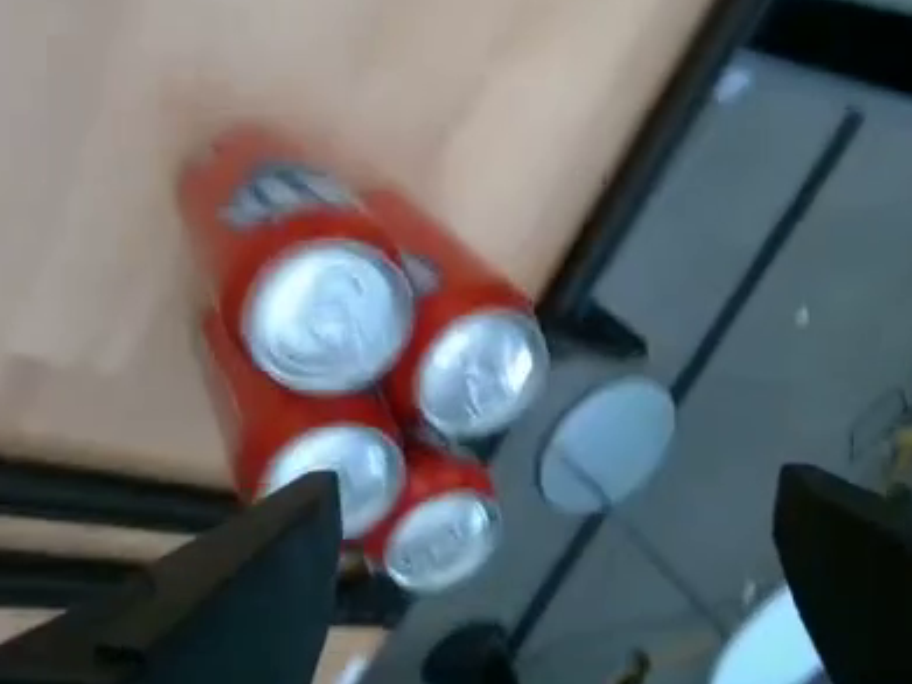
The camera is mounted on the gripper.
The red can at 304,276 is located 17cm from the end effector's fingertips.
